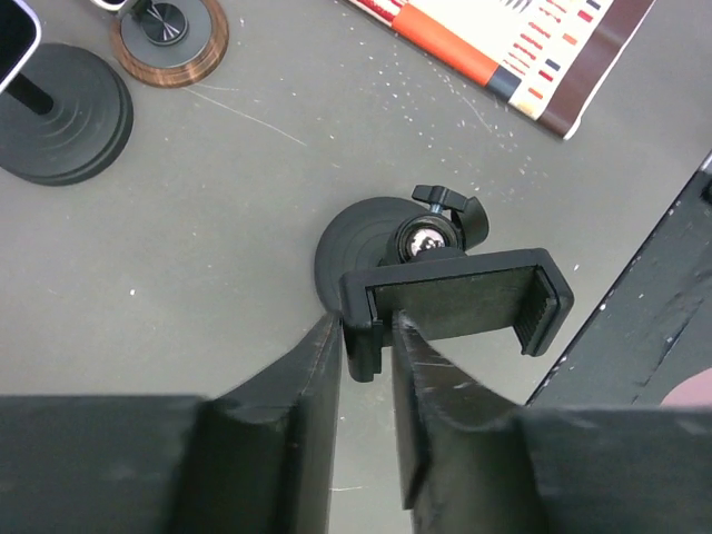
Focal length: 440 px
What's the range from the camera to pixel (50, 45)? -> Seen from the camera, pixel (50, 45) lies at a depth of 33.2 cm.
Is pixel (204, 147) less than 20 cm out from the lens? Answer yes or no. -> no
Is pixel (305, 457) or pixel (228, 300) the nearer one? -> The nearer to the camera, of pixel (305, 457) and pixel (228, 300), is pixel (305, 457).
From the camera, how far is pixel (609, 96)? -> Pixel (609, 96) appears at a camera distance of 36.9 cm.
Is distance camera to pixel (391, 57) smaller than 80 cm? Answer yes or no. -> yes
distance from camera to pixel (416, 167)? -> Pixel (416, 167) is at a depth of 35.2 cm.
Now find how far pixel (204, 147) is from pixel (305, 457). -> Going straight from pixel (305, 457) to pixel (204, 147) covers 32.8 cm.
